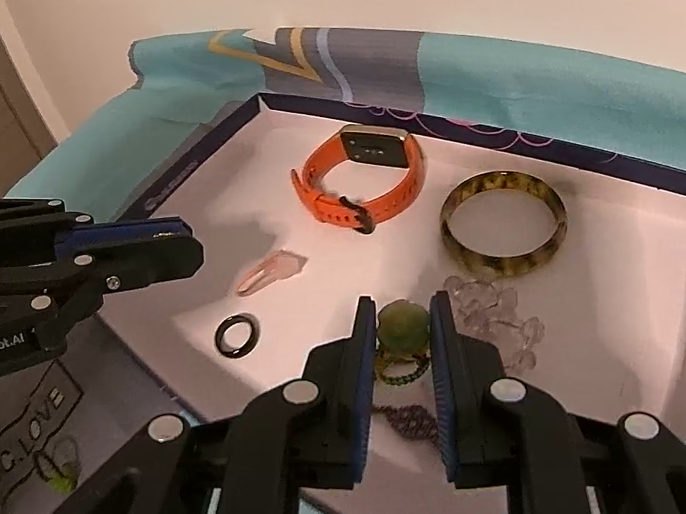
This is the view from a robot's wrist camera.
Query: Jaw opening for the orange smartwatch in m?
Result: 0.068
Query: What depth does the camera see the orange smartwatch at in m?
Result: 0.244
